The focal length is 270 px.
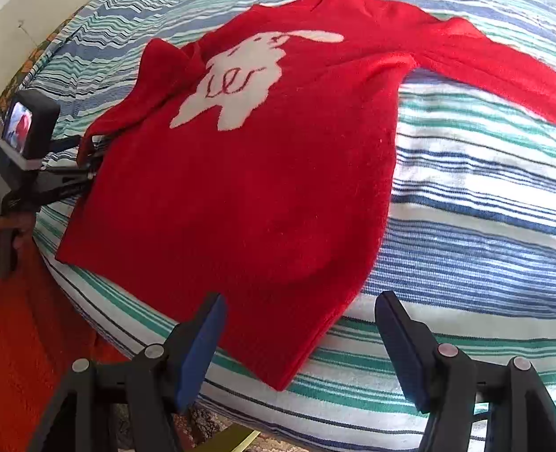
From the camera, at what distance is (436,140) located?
0.17 m

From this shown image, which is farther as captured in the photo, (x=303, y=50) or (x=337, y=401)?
(x=303, y=50)

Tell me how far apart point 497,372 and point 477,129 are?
182mm

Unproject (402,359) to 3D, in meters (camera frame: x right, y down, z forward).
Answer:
(0.042, 0.046, 0.079)

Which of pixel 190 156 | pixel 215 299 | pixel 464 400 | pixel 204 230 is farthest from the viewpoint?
pixel 190 156

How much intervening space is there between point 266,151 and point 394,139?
0.10 m

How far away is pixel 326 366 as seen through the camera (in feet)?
0.40

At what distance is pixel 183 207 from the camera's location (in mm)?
203

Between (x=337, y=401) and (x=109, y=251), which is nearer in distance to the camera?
(x=337, y=401)

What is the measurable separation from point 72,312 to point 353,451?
355 millimetres

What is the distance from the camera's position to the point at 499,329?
0.340ft

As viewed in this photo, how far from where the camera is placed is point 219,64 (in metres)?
0.30

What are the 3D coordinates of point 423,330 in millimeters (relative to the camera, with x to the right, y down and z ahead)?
(50, 37, 81)

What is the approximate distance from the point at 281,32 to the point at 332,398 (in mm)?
397

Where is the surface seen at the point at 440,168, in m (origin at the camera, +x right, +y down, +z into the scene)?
(0.109, -0.039, 0.158)

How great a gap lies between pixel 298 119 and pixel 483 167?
0.15 m

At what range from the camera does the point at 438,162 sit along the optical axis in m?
0.16

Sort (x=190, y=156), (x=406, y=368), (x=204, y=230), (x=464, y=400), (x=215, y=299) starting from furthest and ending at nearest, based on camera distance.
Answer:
(x=190, y=156) → (x=204, y=230) → (x=215, y=299) → (x=406, y=368) → (x=464, y=400)

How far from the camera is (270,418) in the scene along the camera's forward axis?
0.399 feet

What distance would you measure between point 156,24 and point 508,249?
2.744ft

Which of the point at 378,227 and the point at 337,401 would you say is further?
the point at 378,227

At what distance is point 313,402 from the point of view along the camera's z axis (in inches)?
4.55

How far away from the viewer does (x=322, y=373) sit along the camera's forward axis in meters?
0.12
